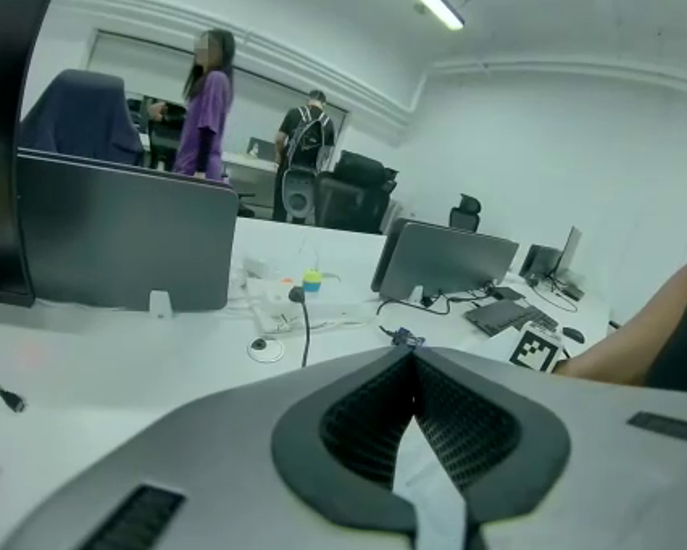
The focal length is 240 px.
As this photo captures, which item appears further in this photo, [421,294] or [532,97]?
[532,97]

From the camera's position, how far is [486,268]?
93.1 centimetres

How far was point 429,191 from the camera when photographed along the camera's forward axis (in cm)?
320.8

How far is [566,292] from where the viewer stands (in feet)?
4.150

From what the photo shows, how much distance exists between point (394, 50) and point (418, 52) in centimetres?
47.0

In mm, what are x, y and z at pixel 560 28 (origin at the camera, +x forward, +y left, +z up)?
(1087, -2183, 2656)

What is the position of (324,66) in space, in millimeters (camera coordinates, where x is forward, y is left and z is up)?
(2292, 364, 2387)

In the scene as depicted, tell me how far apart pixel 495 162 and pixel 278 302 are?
9.663 ft

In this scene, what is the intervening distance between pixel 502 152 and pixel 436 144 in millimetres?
1109

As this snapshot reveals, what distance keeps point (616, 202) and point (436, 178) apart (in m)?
2.319

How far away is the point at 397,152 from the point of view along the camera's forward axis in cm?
377.4

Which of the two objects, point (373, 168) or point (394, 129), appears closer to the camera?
point (373, 168)

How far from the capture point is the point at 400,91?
303.4 centimetres

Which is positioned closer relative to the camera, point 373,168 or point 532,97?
point 373,168

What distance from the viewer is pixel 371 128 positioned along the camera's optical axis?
3545 mm

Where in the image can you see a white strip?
(437, 502)

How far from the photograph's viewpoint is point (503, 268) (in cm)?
103.1

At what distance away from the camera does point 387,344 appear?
56.7cm
